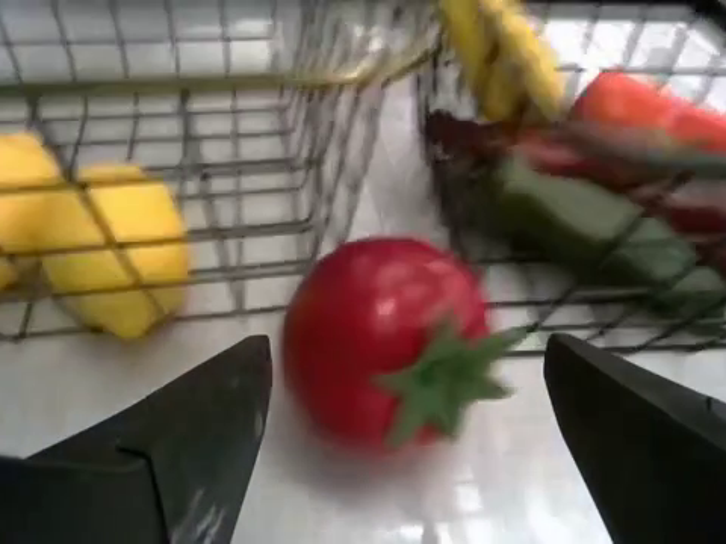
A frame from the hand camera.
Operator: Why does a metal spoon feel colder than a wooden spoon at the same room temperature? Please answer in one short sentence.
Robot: Metal conducts heat away from the hand faster than wood does.
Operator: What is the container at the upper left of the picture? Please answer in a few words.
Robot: A wire basket
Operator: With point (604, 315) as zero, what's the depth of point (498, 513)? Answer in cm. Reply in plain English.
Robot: Depth difference is -5.6cm.
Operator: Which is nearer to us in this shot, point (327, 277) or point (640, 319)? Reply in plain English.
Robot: Point (327, 277) sits closer.
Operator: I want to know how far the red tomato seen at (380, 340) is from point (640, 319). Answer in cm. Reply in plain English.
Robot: Roughly 14.8cm.
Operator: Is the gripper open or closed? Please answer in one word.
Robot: Open
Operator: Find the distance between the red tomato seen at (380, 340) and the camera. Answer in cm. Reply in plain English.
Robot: Roughly 13.6cm.
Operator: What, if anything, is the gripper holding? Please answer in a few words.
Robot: Nothing
